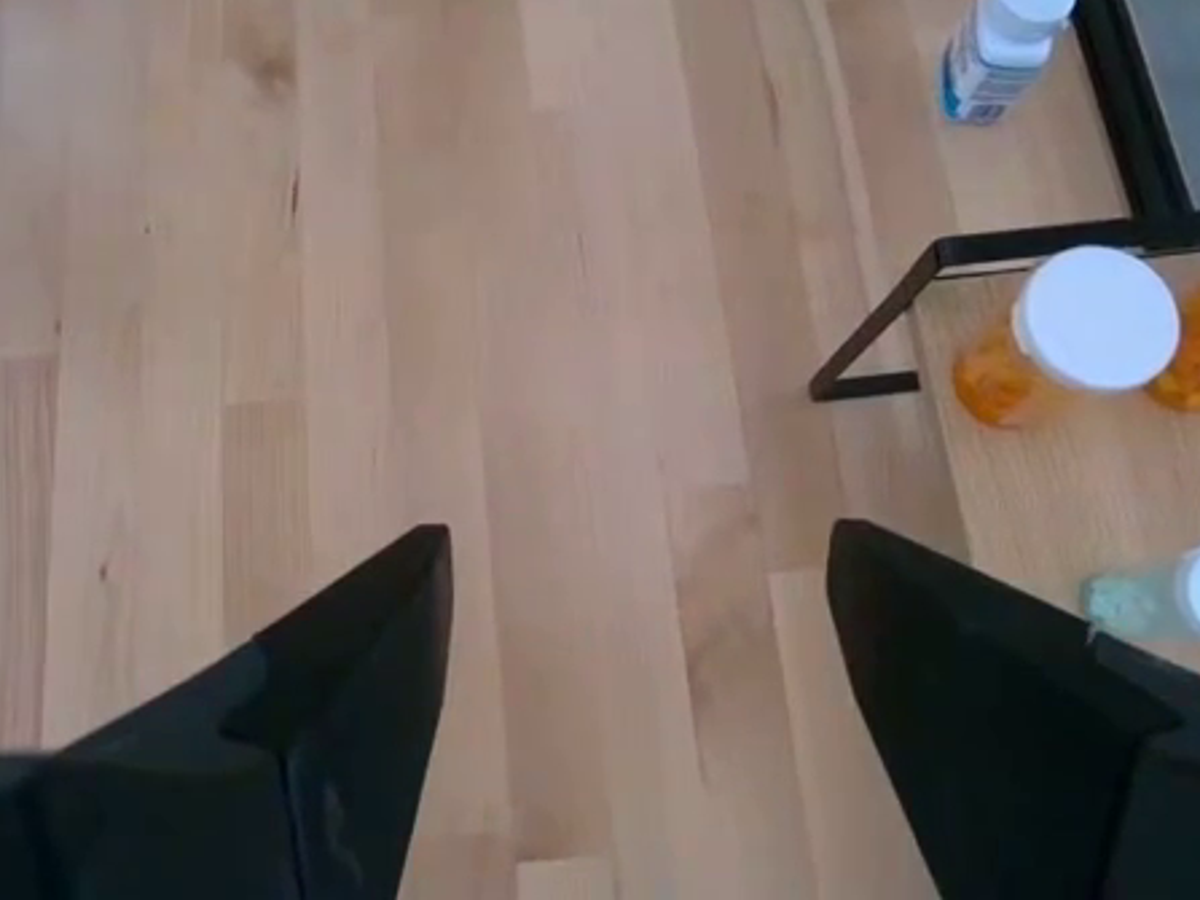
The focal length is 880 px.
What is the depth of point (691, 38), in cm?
53.5
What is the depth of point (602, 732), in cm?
43.4
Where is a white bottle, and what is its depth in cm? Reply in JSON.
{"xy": [1002, 44], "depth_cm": 45.6}
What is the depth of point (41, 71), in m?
0.546
